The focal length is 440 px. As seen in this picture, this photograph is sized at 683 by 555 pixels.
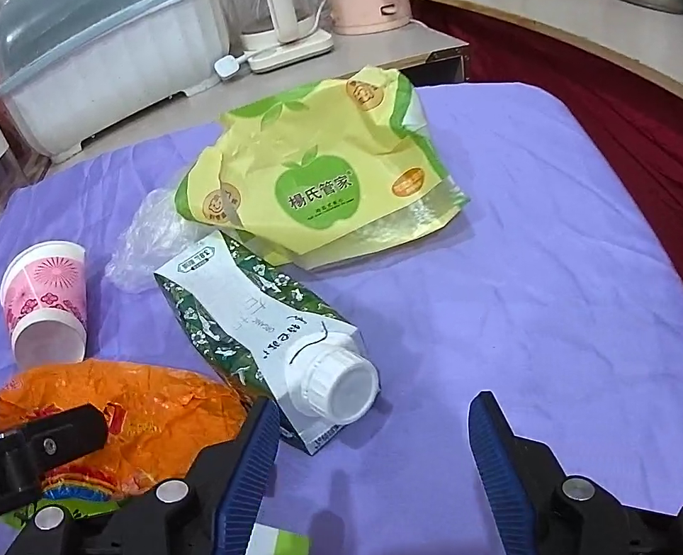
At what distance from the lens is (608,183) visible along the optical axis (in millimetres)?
269

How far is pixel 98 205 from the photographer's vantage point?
0.379 meters

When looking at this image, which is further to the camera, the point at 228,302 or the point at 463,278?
the point at 463,278

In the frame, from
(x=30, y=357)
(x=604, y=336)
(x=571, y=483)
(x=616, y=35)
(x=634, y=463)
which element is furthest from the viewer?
(x=616, y=35)

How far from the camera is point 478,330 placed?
0.212 meters

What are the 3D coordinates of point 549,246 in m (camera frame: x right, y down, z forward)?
(0.123, -0.020, 0.241)

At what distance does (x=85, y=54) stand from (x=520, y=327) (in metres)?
0.657

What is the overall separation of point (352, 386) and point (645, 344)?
6.01 inches

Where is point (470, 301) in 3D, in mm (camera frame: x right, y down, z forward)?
(68, 12, 225)

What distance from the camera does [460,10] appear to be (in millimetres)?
623

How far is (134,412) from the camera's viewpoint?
181 millimetres

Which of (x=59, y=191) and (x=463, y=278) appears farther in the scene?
(x=59, y=191)

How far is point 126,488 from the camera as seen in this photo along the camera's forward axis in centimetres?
14.0

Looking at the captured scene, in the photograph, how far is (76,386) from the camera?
0.607 feet

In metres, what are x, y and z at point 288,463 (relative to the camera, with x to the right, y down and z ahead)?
(-0.025, 0.083, 0.184)

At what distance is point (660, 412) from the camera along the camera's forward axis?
158mm

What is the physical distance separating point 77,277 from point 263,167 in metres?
0.154

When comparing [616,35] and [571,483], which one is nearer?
[571,483]

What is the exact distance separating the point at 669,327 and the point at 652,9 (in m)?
0.642

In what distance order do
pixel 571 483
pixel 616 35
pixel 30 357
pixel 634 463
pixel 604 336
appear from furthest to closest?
pixel 616 35
pixel 30 357
pixel 604 336
pixel 634 463
pixel 571 483

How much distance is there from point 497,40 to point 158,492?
2.465 ft

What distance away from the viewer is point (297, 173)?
24.0cm

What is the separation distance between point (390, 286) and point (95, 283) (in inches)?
8.85
